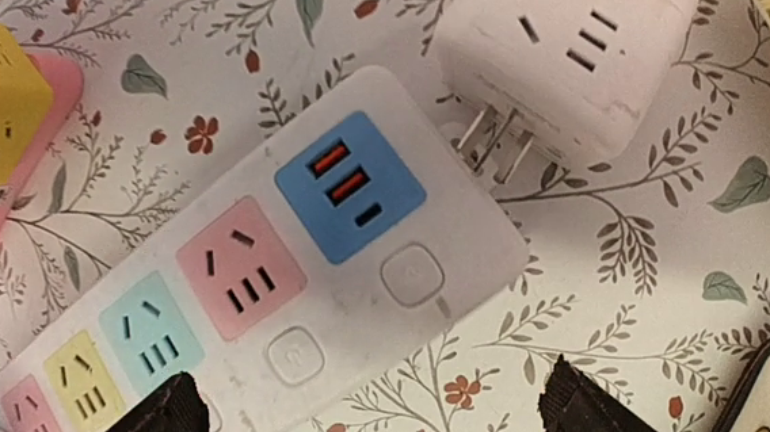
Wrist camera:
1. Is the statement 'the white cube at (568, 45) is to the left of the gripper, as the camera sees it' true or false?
false
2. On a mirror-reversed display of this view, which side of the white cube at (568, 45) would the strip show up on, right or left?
right
